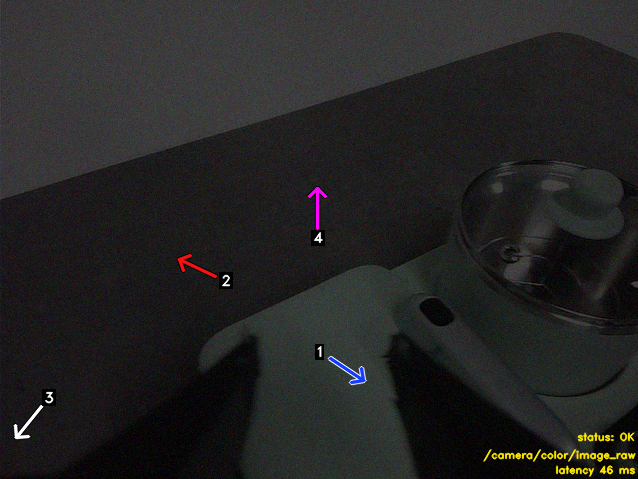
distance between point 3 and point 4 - 38.8 centimetres.
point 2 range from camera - 48.9 centimetres.
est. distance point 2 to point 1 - 27.4 centimetres.
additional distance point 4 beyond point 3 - 21.8 centimetres.
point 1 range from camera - 29.7 centimetres.
